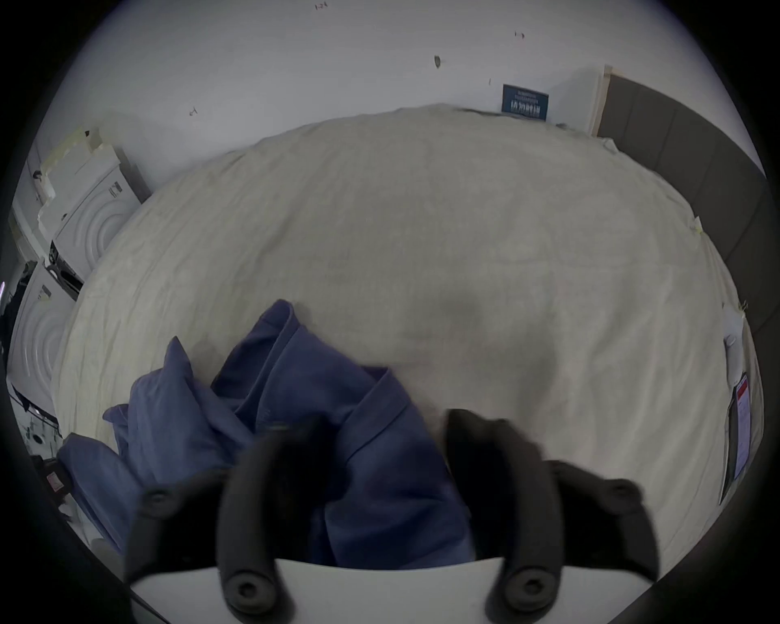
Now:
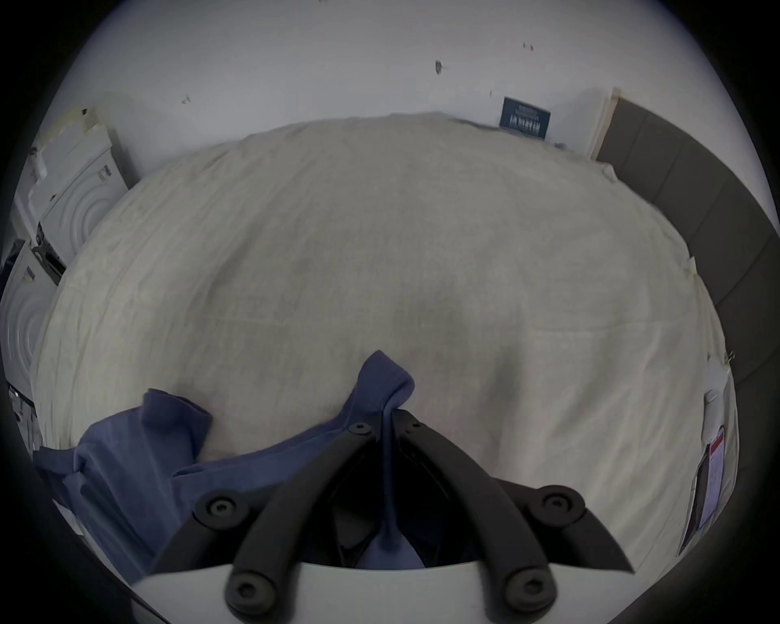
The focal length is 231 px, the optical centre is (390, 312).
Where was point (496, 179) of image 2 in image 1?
[506, 154]
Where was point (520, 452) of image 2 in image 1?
[569, 369]
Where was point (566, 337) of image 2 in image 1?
[588, 273]
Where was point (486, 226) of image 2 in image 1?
[504, 190]
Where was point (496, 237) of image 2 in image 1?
[514, 198]
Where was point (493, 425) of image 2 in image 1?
[541, 343]
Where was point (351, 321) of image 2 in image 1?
[402, 265]
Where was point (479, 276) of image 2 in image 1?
[506, 226]
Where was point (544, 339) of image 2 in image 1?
[570, 273]
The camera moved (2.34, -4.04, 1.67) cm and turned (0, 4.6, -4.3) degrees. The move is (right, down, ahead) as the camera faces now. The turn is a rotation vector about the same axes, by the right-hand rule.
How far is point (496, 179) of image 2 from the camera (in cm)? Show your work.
Match in image 1: (506, 154)
Lens distortion: too large to triangulate
Depth by eye ≈ 25.9 cm
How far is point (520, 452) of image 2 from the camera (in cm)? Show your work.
Match in image 1: (569, 369)
Lens distortion: too large to triangulate
Depth by eye ≈ 10.8 cm
